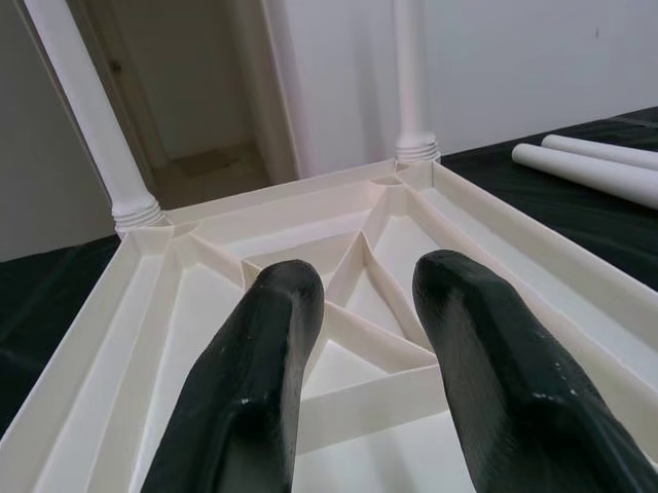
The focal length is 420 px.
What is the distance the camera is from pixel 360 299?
0.960 feet

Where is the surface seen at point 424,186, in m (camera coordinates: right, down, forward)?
(0.103, -0.067, 0.465)

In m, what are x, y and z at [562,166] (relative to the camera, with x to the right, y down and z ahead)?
(0.241, -0.083, 0.433)

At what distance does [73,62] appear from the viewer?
1.211 feet

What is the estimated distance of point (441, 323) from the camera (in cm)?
8.7

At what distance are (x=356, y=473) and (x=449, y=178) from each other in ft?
1.037

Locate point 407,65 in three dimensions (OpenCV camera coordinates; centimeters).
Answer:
(8.1, -19.4, 44.5)

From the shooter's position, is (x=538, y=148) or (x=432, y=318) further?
(x=538, y=148)

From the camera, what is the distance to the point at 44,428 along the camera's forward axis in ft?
0.690

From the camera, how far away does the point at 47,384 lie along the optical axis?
0.222 m

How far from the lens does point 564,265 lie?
10.32 inches

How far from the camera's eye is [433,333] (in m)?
0.093

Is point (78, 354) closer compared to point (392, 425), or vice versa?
point (392, 425)

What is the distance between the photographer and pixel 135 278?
375 mm

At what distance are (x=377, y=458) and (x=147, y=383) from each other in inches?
5.39

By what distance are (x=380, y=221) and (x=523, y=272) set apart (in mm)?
138

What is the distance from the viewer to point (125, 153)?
15.81 inches

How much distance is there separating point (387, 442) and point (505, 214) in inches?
8.24

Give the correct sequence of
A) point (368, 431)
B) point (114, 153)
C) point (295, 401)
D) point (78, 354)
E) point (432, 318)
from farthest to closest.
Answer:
point (114, 153) > point (78, 354) > point (368, 431) > point (432, 318) > point (295, 401)

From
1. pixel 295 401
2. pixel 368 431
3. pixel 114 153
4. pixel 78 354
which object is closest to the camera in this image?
pixel 295 401

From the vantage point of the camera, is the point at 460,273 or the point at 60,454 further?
the point at 60,454

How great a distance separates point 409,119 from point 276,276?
41.8 centimetres

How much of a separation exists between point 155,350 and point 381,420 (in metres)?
0.150
